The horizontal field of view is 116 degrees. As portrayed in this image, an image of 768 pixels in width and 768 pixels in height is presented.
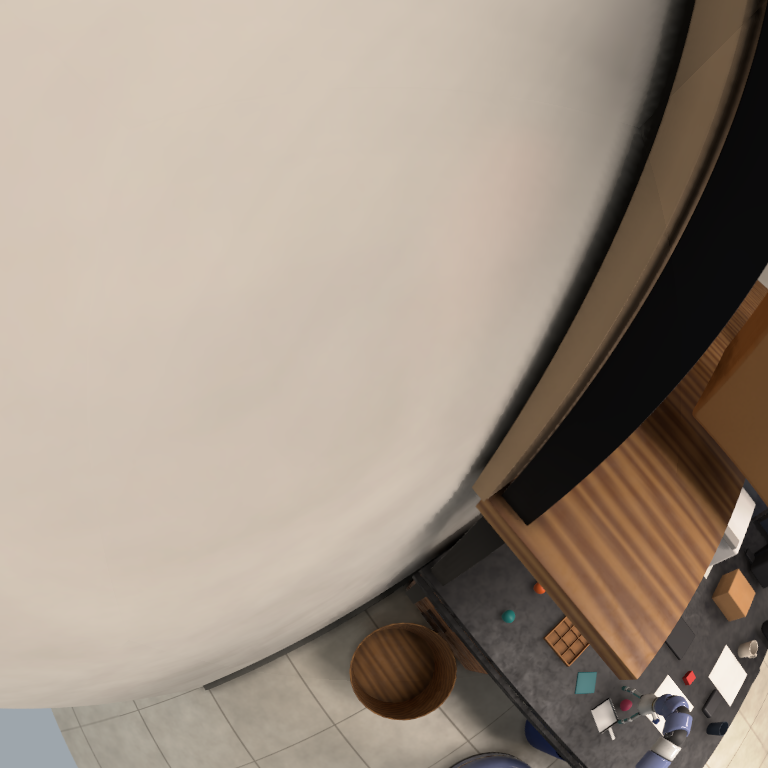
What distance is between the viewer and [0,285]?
0.08 meters

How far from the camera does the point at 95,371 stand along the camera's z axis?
0.406 feet

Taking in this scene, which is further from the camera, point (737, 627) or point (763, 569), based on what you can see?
point (763, 569)

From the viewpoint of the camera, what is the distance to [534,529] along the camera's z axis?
2.076ft

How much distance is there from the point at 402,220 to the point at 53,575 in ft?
1.11

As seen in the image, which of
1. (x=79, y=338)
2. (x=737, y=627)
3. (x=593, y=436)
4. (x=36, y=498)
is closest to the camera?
(x=79, y=338)

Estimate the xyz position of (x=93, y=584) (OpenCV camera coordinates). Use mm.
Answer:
(-244, 168, 220)

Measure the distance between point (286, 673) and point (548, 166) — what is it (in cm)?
219.9

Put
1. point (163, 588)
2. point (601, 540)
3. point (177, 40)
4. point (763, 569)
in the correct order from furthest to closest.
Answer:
point (763, 569) → point (601, 540) → point (163, 588) → point (177, 40)

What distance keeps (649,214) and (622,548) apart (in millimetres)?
648

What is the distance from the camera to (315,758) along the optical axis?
122.5 centimetres

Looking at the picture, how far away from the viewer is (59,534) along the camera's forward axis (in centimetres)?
16.3

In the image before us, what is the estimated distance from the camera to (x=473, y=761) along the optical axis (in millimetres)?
1170

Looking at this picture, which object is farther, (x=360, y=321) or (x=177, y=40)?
(x=360, y=321)

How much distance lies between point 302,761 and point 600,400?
216.8cm

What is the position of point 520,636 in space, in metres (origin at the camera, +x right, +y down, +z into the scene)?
(0.494, 0.914, 1.097)

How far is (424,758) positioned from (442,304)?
2231 millimetres

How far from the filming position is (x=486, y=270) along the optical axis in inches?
9.49

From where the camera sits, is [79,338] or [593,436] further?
[593,436]

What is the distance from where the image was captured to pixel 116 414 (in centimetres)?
14.4

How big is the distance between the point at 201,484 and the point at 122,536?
0.08 meters

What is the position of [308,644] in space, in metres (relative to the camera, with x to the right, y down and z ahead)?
(-0.398, 1.372, 1.641)

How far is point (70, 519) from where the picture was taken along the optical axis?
0.16 metres
